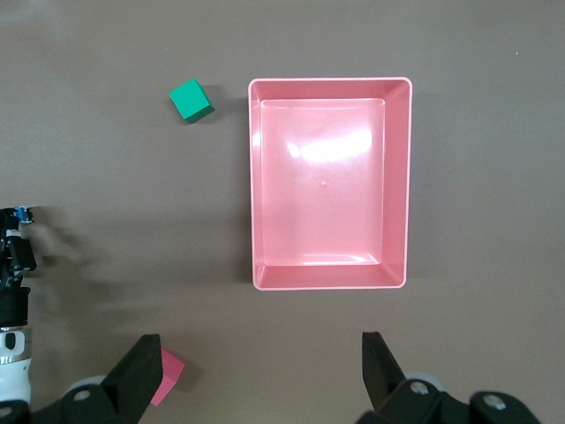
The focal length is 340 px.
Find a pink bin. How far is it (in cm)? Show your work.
Location: (256, 177)
Edges: (330, 79), (331, 289)
Size in the image = √((331 - 330)² + (289 - 79)²) = 210 px
Actual size ≈ 32.5 cm
Depth = focal length × actual size / size in the image = 340 × 32.5 / 210 = 52.6 cm
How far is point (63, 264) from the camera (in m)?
0.634
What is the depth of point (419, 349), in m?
0.658
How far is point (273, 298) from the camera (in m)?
0.643
